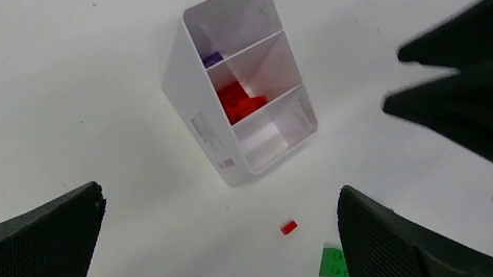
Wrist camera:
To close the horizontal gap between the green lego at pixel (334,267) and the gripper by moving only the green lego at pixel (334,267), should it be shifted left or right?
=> Left
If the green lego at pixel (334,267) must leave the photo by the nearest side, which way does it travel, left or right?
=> Right
